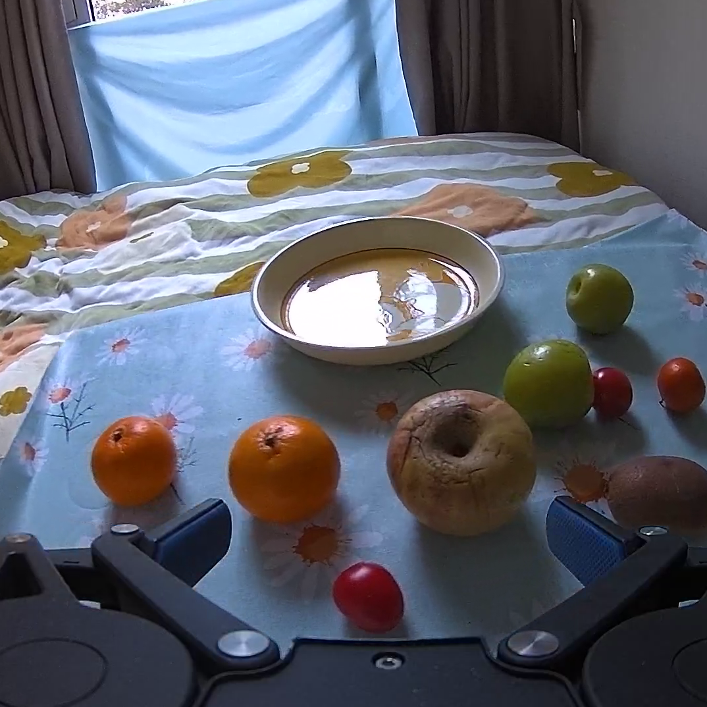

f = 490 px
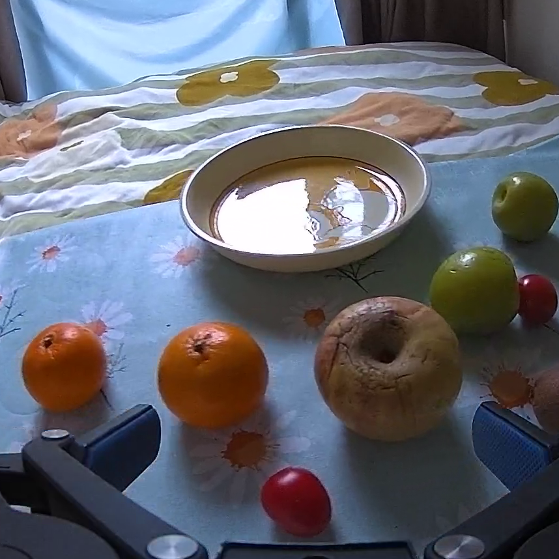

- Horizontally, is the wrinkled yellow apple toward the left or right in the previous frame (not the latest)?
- right
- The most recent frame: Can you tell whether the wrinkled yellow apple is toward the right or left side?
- right
